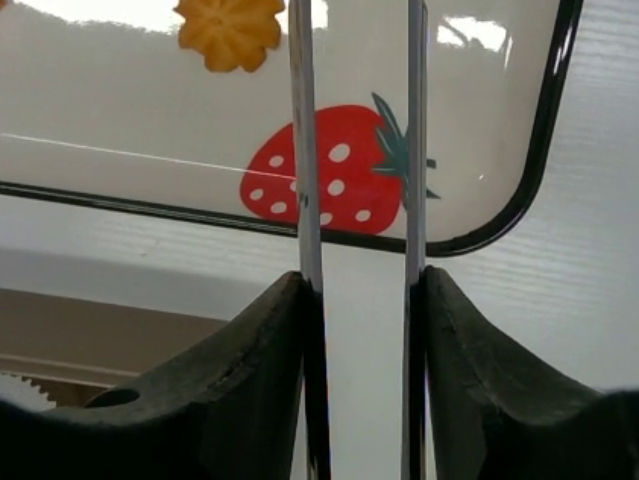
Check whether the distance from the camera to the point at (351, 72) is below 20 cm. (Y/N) N
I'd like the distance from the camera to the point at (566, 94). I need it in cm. 24.5 cm
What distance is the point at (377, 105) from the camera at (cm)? 25.5 cm
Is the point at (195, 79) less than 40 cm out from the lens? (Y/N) Y
